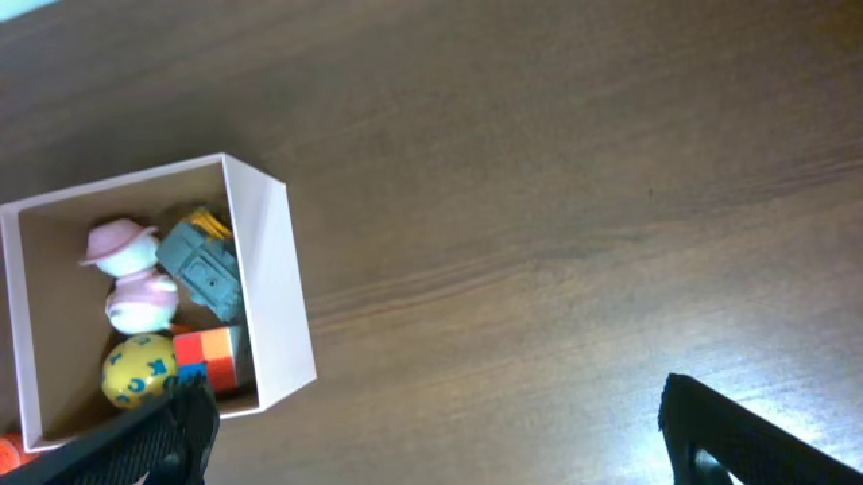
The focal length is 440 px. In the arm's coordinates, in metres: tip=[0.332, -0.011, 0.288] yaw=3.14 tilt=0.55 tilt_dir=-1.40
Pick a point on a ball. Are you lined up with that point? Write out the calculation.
Ball: pixel (139, 368)
Where the gripper would land: (462, 317)
Offset right in the picture ~ -0.262 m
Offset up in the picture ~ -0.042 m
Picture right, in the arm's axes = (cos(yaw), sin(yaw)) = (cos(3.14), sin(3.14)) = (-1.000, 0.002)
Picture up, in the arm's axes = (-sin(yaw), cos(yaw)) = (-0.002, -1.000)
Move = offset right * picture right + offset up * picture up = -0.262 * (-1.000, 0.002) + (-0.042) * (-0.002, -1.000) = (0.262, 0.041) m
Goal = tip + move = (0.332, -0.011) + (0.262, 0.041) = (0.594, 0.030) m
Length of the move = sqrt(0.262**2 + 0.041**2) = 0.265 m
Lined up (within 0.02 m)? 0.265 >= 0.02, so no
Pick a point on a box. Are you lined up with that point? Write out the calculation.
Box: pixel (64, 337)
Where the gripper would land: (462, 317)
Offset right in the picture ~ -0.329 m
Offset up in the picture ~ -0.019 m
Picture right, in the arm's axes = (cos(yaw), sin(yaw)) = (cos(3.14), sin(3.14)) = (-1.000, 0.002)
Picture up, in the arm's axes = (-sin(yaw), cos(yaw)) = (-0.002, -1.000)
Move = offset right * picture right + offset up * picture up = -0.329 * (-1.000, 0.002) + (-0.019) * (-0.002, -1.000) = (0.329, 0.018) m
Goal = tip + move = (0.332, -0.011) + (0.329, 0.018) = (0.661, 0.007) m
Length of the move = sqrt(0.329**2 + 0.018**2) = 0.329 m
Lined up (within 0.02 m)? 0.329 >= 0.02, so no
